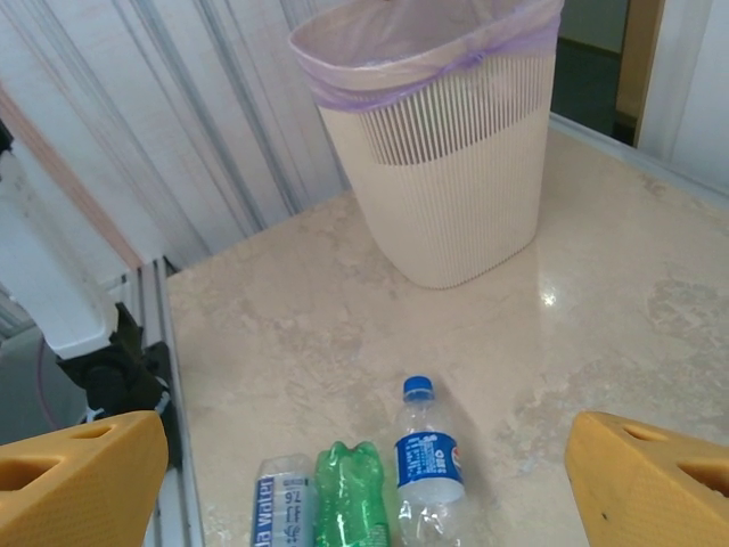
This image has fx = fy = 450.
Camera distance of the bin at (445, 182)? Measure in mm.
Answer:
The depth is 454 millimeters.
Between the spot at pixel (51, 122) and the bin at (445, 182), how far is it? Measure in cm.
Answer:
Roughly 56 centimeters in a straight line.
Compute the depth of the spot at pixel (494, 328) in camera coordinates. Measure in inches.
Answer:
It's 20 inches away.
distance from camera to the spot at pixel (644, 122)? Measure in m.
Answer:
The depth is 0.72 meters.
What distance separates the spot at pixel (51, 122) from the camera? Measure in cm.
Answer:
Looks like 63 centimeters.
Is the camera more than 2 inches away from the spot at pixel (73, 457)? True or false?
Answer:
True.
